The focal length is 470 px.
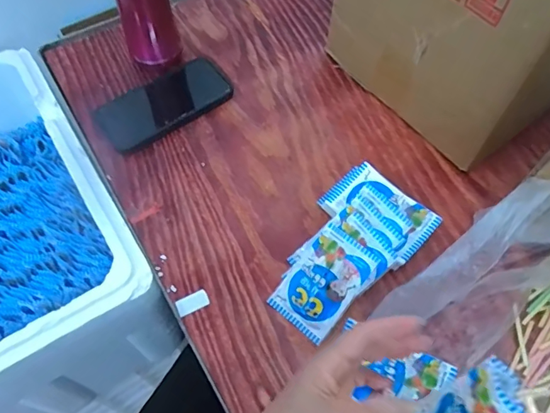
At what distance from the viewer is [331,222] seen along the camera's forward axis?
48.8 cm

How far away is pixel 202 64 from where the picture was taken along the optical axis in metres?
0.63

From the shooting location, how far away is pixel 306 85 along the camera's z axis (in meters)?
0.62

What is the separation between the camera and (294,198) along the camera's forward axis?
0.54 meters

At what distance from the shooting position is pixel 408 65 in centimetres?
52.4

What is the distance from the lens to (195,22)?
27.10 inches

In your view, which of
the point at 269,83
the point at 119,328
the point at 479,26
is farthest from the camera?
the point at 269,83

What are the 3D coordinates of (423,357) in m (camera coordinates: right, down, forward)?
(0.134, 0.136, 0.422)

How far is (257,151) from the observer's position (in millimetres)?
570

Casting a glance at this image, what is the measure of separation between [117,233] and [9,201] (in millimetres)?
271

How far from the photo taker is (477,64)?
450mm

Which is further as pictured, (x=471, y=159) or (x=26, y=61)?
(x=26, y=61)

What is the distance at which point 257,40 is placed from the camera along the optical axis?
669 millimetres

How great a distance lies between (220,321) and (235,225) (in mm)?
109

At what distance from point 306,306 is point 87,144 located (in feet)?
1.12

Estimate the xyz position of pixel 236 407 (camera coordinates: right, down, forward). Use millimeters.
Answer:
(-36, 186, 435)

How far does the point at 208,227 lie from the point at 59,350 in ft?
0.63

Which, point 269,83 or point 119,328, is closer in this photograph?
point 119,328

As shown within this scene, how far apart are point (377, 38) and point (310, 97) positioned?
0.383ft

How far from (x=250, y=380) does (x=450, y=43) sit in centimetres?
37.8

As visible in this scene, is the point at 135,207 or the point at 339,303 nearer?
the point at 339,303

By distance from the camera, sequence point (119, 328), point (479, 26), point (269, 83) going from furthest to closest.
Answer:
point (269, 83), point (119, 328), point (479, 26)

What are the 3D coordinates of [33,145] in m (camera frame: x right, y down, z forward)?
(-0.366, -0.093, 0.708)
